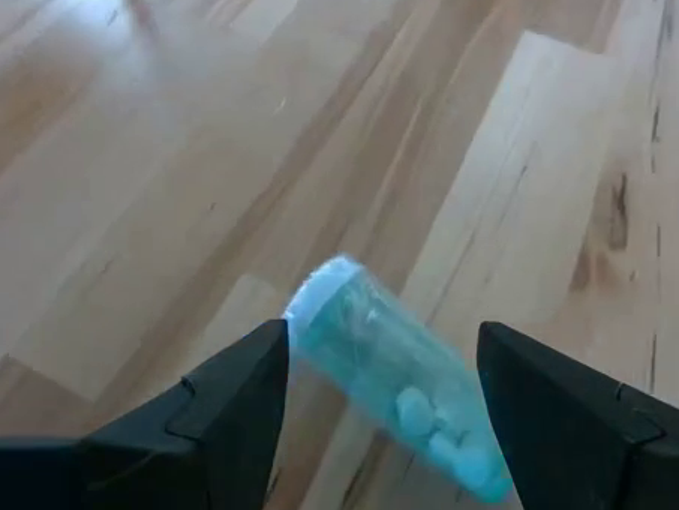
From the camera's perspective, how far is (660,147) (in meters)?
0.165

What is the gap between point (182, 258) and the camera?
0.470 ft

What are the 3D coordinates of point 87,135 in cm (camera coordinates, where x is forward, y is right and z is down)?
(16.4, -8.5, -4.0)

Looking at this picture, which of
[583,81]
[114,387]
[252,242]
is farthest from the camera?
[583,81]

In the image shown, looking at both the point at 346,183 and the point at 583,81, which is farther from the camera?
the point at 583,81

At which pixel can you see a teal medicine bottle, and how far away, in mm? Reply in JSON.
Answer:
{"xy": [393, 380], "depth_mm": 116}

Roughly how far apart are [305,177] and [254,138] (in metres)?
0.024

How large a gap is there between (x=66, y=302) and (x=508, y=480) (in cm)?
12.5

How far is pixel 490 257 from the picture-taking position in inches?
5.70

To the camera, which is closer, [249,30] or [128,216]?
[128,216]

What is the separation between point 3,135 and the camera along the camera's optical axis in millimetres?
163

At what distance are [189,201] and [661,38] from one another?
7.61 inches

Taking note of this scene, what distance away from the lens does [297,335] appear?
115 mm

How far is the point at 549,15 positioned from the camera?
0.644 ft

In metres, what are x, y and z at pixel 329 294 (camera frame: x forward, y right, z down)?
(0.113, -0.002, 0.009)

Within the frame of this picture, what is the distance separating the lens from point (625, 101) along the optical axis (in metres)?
0.175

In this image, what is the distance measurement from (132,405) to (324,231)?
7.1 centimetres

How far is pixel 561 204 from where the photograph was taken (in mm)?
154
